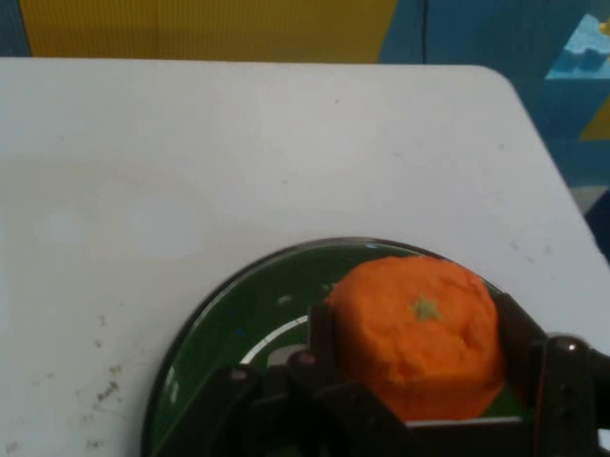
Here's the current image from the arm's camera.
How far is the point at (583, 293) from me, looking through this camera?
A. 1829 millimetres B. 184 millimetres C. 851 millimetres D. 396 millimetres
Answer: D. 396 millimetres
Which of these is closer to the viewer: the point at (229, 129) or the point at (9, 223)?
A. the point at (229, 129) B. the point at (9, 223)
Answer: B. the point at (9, 223)
Report the depth value at the point at (167, 113).
A. 202 millimetres B. 416 millimetres C. 860 millimetres D. 98 millimetres
Answer: B. 416 millimetres
depth of the point at (490, 361)
A. 82 millimetres B. 157 millimetres C. 43 millimetres D. 300 millimetres
Answer: B. 157 millimetres
Taking 1000 millimetres as the threshold, is the point at (328, 208) beyond it from the camera?
A. No B. Yes
Answer: A. No
